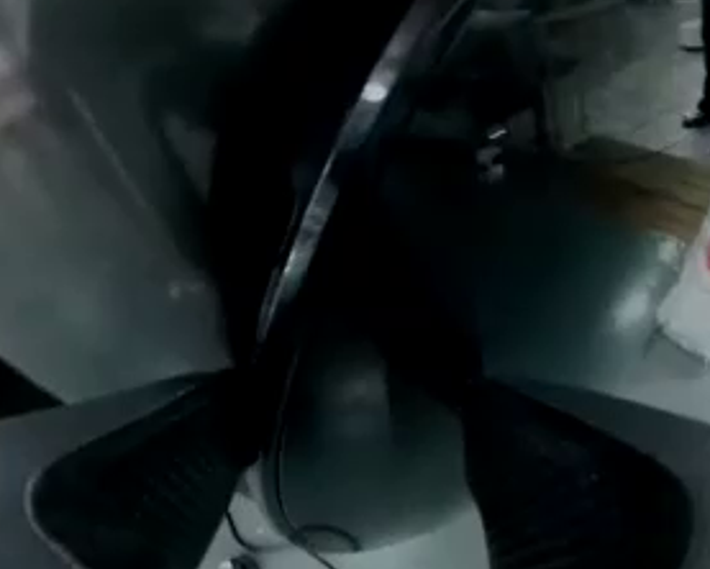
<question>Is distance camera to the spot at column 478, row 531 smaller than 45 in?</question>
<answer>Yes.</answer>
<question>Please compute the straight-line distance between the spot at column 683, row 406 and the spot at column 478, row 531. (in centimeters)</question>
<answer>~40.4 cm.</answer>
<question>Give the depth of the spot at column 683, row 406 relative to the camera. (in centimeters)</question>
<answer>~56.8 cm.</answer>
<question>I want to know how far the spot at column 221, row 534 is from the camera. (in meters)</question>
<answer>~0.638 m.</answer>
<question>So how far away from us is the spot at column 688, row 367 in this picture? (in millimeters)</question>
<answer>~587 mm.</answer>
